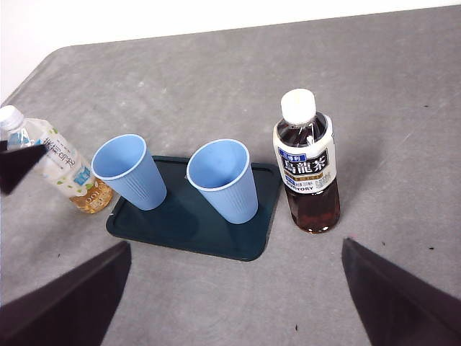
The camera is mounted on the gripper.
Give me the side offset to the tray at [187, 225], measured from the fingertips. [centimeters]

left by 7.4 cm

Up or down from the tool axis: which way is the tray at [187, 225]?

down

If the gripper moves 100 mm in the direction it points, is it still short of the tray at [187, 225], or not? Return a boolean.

true

